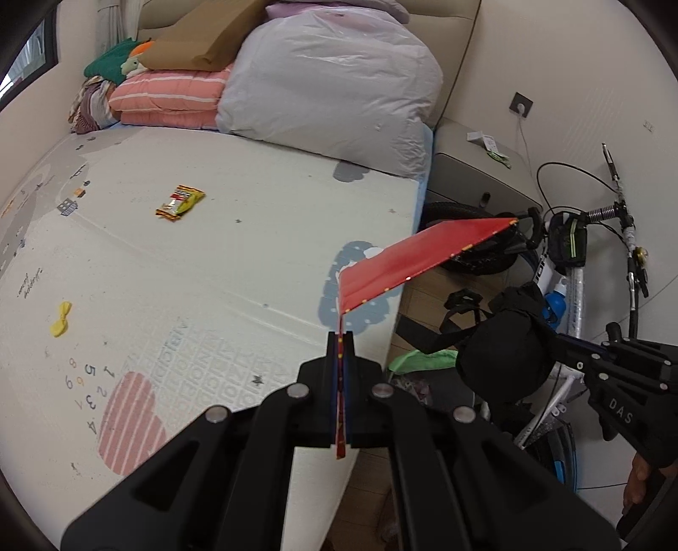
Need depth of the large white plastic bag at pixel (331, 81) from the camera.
Approx. 39.6 cm
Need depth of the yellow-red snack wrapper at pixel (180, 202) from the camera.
Approx. 38.5 cm
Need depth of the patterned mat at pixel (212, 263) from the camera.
Approx. 35.6 cm
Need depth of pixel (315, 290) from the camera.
Approx. 35.6 cm
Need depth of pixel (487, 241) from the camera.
Approx. 72.7 cm
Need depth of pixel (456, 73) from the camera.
Approx. 62.1 cm
